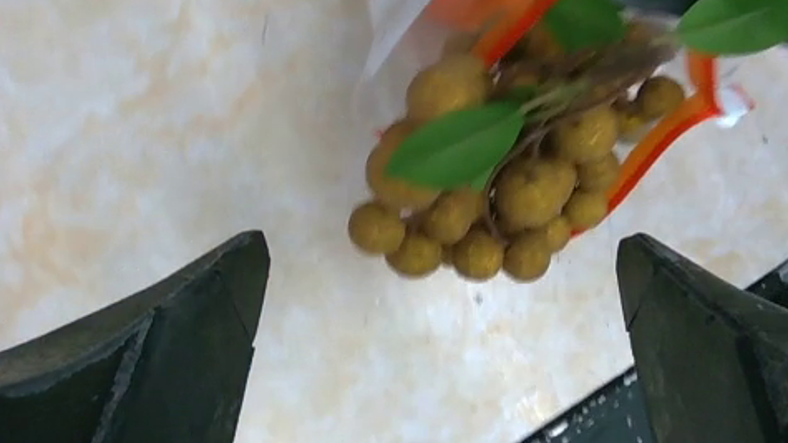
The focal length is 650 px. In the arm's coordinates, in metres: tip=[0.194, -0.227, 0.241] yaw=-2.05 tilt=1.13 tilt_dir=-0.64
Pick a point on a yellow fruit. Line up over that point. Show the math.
Yellow fruit: at (377, 229)
Spot straight below the gripper: (313, 289)
Error right in the picture ≈ 0.004 m
Error up in the picture ≈ 0.016 m
Picture right, in the arm's axes = (cos(yaw), sin(yaw)) = (cos(-2.05), sin(-2.05)) = (-0.461, -0.887)
Picture up, in the arm's axes = (-sin(yaw), cos(yaw)) = (0.887, -0.461)
Move = error right · picture right + error up · picture up = 0.004 · (-0.461, -0.887) + 0.016 · (0.887, -0.461) = (0.012, -0.011) m
Goal = tip + move = (0.194, -0.227) + (0.012, -0.011) = (0.206, -0.238) m
Length of the move = √(0.012² + (-0.011)²) = 0.016 m
Already lined up (within 0.02 m)? 0.016 < 0.02, so yes
